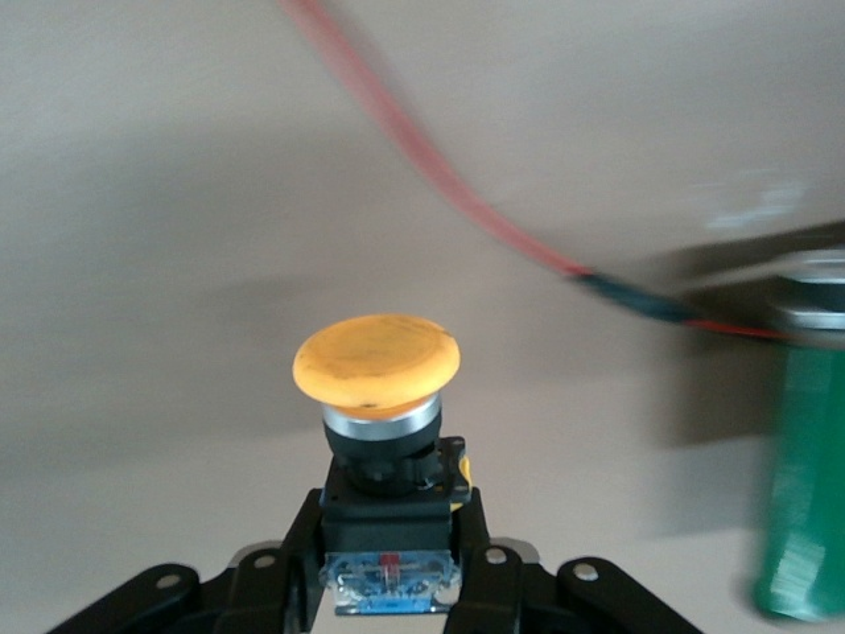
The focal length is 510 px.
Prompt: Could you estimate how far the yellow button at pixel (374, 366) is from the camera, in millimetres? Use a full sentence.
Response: The yellow button at pixel (374, 366) lies at roughly 115 millimetres from the camera.

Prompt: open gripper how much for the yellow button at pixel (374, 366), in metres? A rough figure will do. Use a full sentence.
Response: The estimated width of the yellow button at pixel (374, 366) is 0.04 metres.

